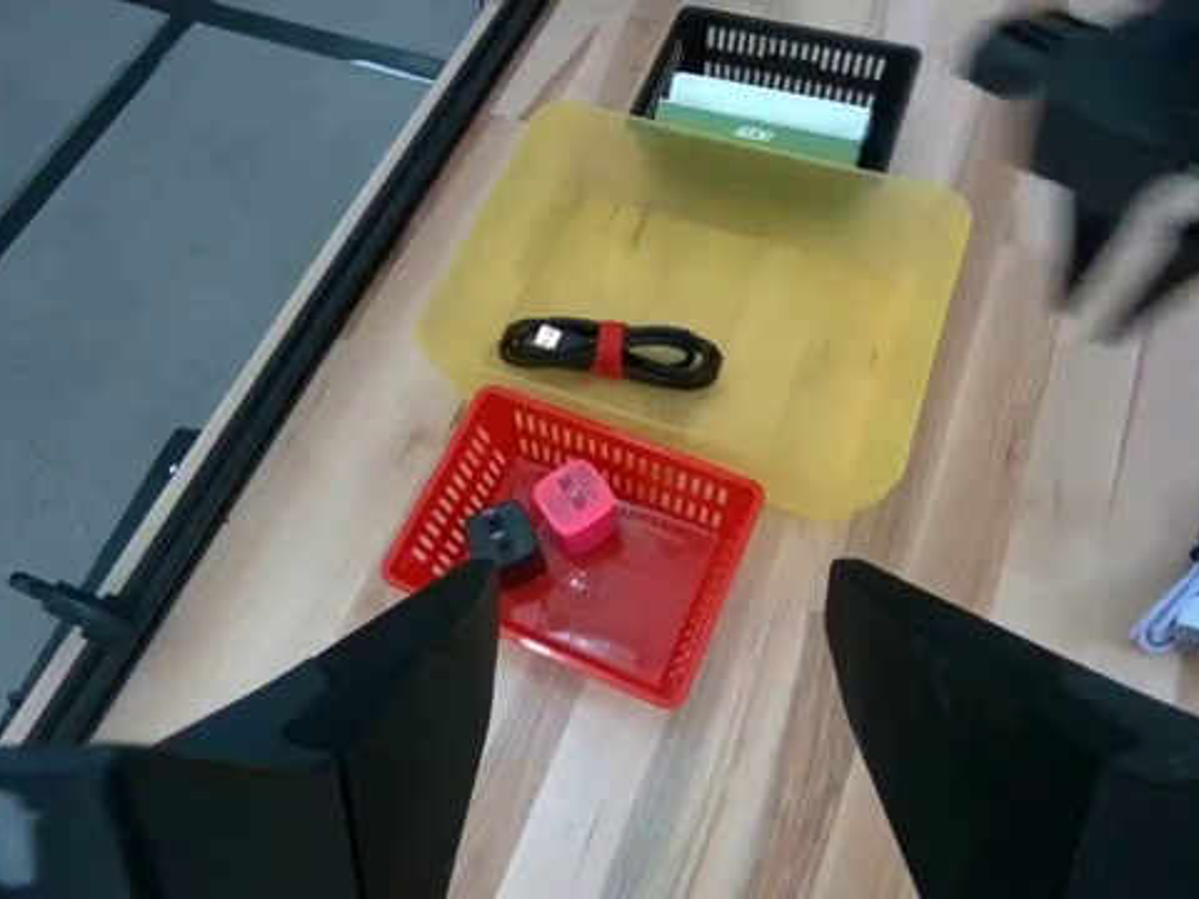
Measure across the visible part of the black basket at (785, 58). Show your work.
Real span ≈ 15.6 cm
Edge pixels: (661, 55), (901, 111)
Span in the image = √((901 − 661)² + (111 − 55)²) = 246 px
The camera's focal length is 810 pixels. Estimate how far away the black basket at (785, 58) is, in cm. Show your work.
Depth = focal length × real span ÷ span in the image = 810 × 15.6 ÷ 246 = 51.4 cm
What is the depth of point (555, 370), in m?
0.481
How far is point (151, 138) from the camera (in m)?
1.717
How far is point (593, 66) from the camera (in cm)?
58.8
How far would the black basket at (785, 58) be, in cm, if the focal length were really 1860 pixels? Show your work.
Depth = focal length × real span ÷ span in the image = 1860 × 15.6 ÷ 246 = 118.0 cm
